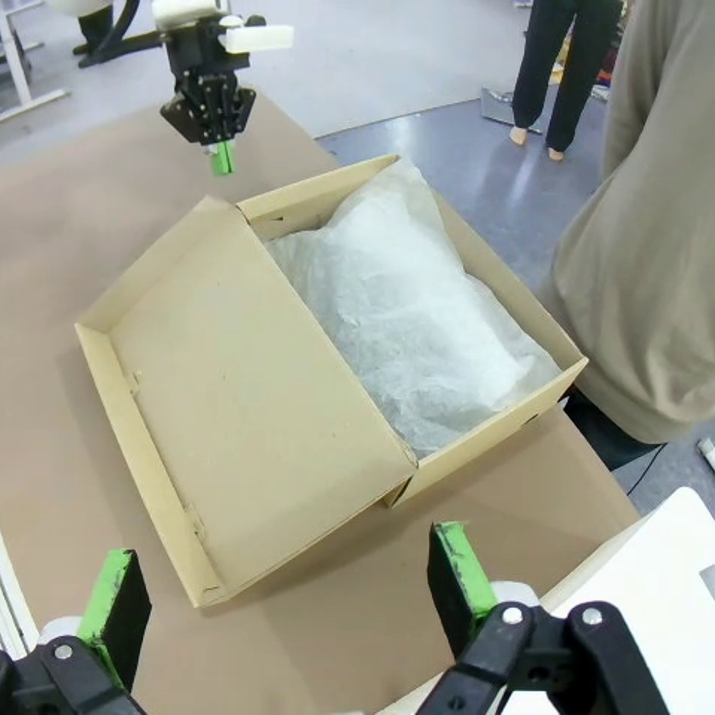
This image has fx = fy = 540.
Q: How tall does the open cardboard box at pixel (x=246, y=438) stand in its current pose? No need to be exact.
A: As it sits, the open cardboard box at pixel (x=246, y=438) is 12 cm tall.
